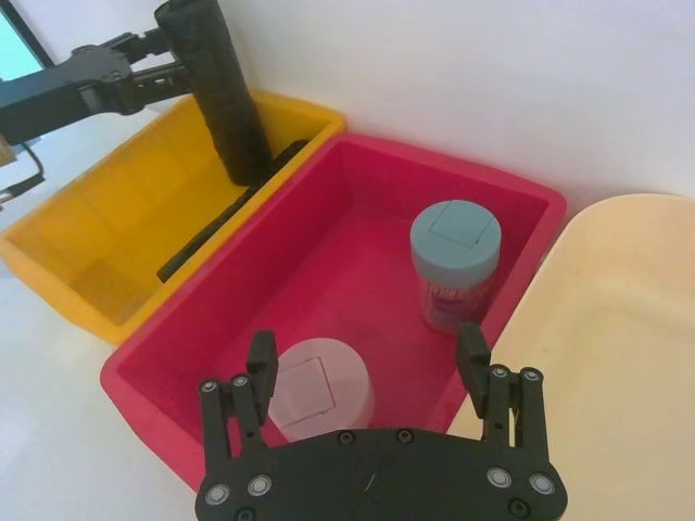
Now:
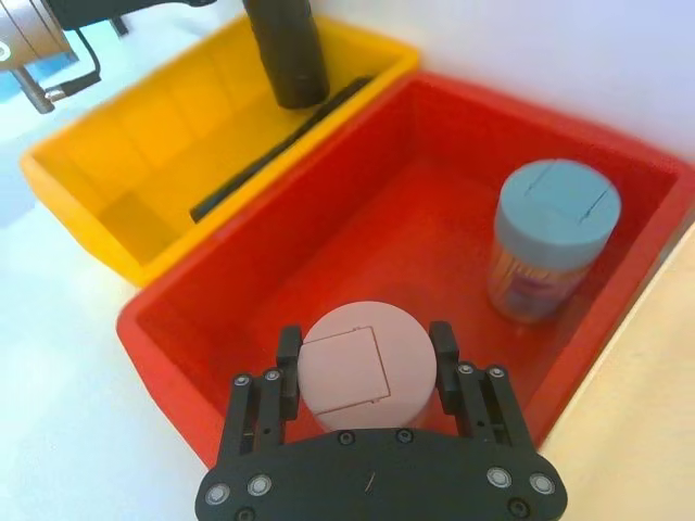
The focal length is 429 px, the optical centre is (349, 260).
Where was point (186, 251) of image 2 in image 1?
[157, 307]
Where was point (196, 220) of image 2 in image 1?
[163, 280]
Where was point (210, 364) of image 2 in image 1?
[186, 406]
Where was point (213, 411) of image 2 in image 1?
[192, 439]
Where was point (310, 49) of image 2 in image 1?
[251, 121]
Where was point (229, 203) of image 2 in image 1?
[191, 262]
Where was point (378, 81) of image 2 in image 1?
[311, 145]
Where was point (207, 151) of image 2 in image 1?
[168, 215]
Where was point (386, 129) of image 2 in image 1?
[321, 184]
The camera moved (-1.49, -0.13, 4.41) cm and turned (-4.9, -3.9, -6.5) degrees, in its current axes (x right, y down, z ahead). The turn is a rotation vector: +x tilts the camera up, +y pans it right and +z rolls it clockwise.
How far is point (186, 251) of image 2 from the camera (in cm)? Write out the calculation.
In image 1: (157, 307)
Lens distortion: small
Corrected for the turn = (157, 307) rotated by (4.9, 3.9, 6.5) degrees = (190, 250)
Parallax in x = 190 − 186 = 4 px, too small to triangulate
Depth by eye ≈ 22.7 cm
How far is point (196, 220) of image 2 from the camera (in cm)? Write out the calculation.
In image 1: (163, 280)
Lens distortion: small
Corrected for the turn = (163, 280) rotated by (4.9, 3.9, 6.5) degrees = (197, 224)
Parallax in y = 224 − 220 = 4 px, too small to triangulate
Depth by eye ≈ 29.0 cm
